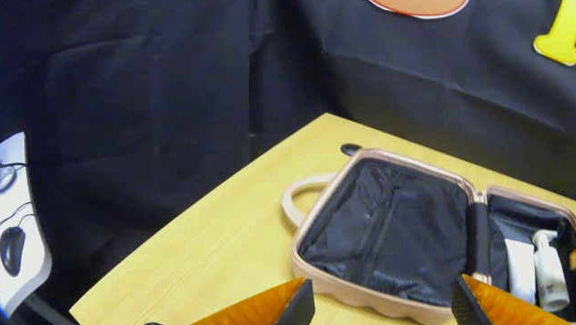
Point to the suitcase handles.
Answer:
(297, 196)

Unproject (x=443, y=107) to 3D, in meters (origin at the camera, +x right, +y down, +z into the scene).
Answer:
(0.329, -0.138, 0.538)

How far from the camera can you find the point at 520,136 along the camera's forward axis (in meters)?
0.462

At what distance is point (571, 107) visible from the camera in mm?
357

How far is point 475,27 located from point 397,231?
479mm

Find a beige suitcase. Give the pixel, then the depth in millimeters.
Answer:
[358,291], 237 millimeters

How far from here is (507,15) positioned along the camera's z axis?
14.50 inches

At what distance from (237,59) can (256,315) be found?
0.641m

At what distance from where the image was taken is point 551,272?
0.807 feet

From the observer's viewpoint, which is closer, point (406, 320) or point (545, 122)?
point (406, 320)

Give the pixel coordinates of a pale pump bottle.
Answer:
(551, 271)

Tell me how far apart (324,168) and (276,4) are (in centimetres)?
47.1

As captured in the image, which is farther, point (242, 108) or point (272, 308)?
point (242, 108)

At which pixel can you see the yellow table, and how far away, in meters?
(221, 243), 0.340 meters

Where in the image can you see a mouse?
(10, 246)

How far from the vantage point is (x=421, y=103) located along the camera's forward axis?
0.562 metres

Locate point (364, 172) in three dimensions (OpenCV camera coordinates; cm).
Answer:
(11.1, 1.7, 40.4)

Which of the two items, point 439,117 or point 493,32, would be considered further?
point 439,117

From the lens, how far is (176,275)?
291 mm

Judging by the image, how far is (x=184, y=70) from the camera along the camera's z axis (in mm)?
575

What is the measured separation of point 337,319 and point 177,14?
638 mm

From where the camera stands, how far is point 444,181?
0.400 metres
